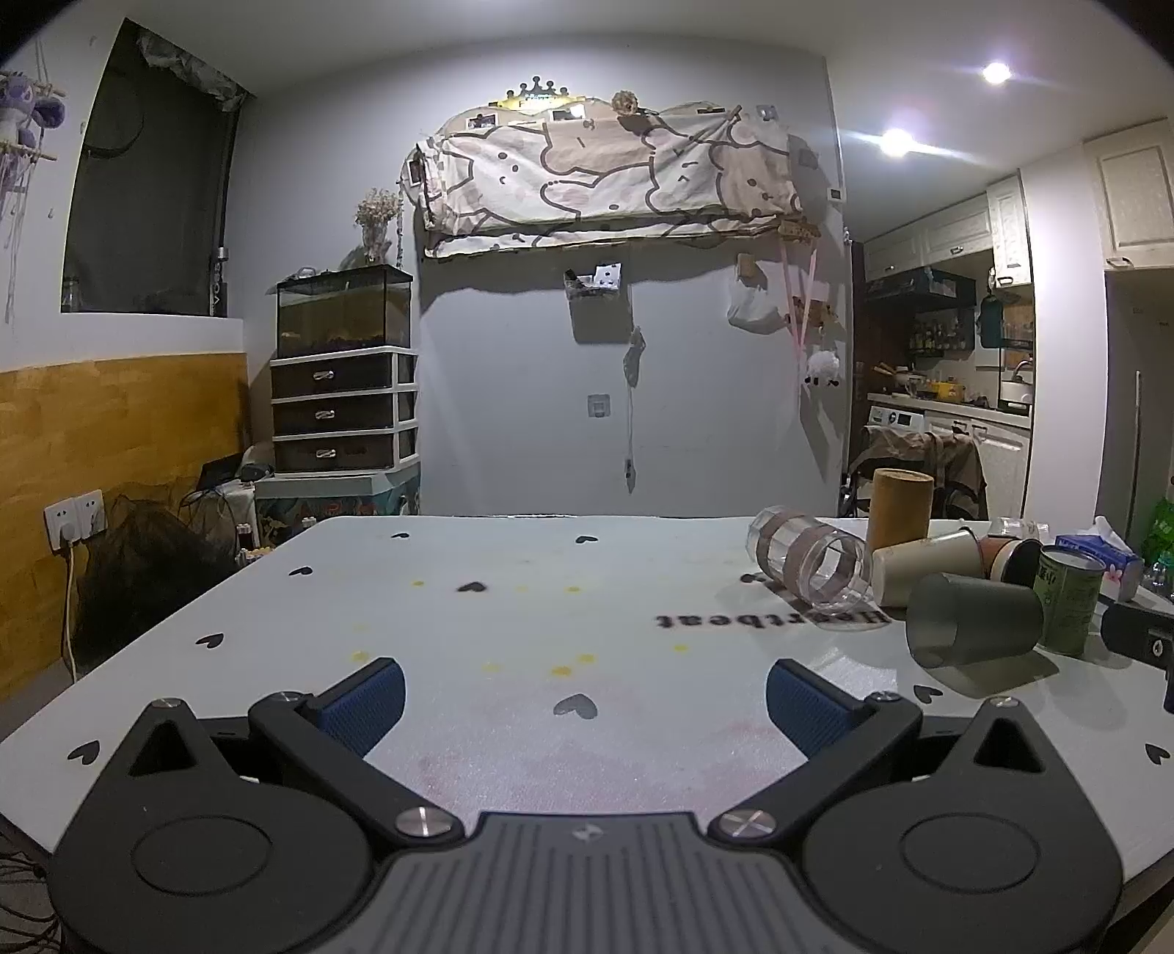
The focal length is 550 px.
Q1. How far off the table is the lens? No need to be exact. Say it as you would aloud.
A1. twenty-one centimetres

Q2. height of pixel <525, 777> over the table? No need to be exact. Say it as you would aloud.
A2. zero centimetres

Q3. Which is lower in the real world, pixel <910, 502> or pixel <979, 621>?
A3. pixel <979, 621>

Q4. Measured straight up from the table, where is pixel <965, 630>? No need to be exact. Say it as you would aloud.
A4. four centimetres

